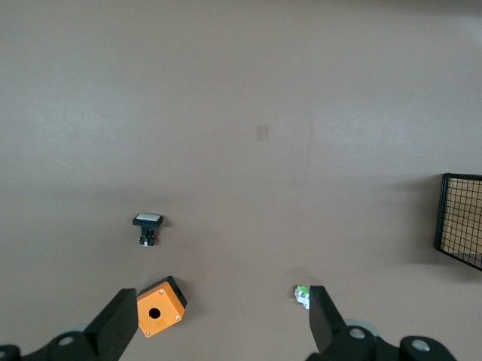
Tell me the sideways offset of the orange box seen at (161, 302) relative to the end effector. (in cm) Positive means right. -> -14.2
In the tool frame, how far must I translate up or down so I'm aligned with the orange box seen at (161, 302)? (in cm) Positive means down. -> 19.0
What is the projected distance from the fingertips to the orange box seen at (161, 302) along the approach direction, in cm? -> 35.8
